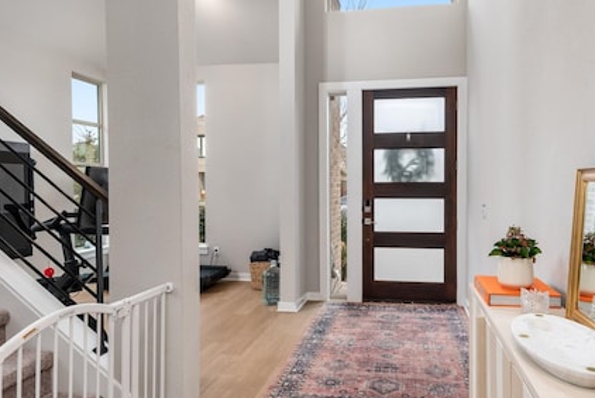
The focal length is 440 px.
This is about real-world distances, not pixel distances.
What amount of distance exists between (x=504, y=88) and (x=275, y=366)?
234cm

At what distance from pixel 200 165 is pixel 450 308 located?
3.63 m

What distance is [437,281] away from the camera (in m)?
4.36

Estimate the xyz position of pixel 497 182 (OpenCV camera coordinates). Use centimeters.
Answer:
(134, -11, 285)

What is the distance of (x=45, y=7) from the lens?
4539 millimetres

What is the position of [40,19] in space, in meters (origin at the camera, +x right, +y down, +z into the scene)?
(-2.62, -1.84, 4.70)

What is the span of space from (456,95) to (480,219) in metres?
1.44

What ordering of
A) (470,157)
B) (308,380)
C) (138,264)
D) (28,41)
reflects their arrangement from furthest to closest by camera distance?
(28,41)
(470,157)
(308,380)
(138,264)

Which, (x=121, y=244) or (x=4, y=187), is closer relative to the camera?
(x=121, y=244)

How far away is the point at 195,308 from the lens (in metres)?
1.92

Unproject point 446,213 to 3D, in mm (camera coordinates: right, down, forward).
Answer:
(1495, 151, 4295)

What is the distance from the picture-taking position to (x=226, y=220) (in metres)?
5.55

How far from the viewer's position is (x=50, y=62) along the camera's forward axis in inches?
207

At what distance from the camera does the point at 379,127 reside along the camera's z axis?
4452mm

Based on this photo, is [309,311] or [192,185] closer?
[192,185]

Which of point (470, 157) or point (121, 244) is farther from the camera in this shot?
point (470, 157)

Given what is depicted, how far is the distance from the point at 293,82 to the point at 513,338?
3.42 meters

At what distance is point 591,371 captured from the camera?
929 mm

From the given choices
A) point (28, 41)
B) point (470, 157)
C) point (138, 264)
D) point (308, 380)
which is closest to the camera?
point (138, 264)

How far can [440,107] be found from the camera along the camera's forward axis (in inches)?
171

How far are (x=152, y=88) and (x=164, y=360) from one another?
1.11 meters

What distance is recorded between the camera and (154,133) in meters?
1.82

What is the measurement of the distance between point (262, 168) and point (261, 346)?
8.32 feet
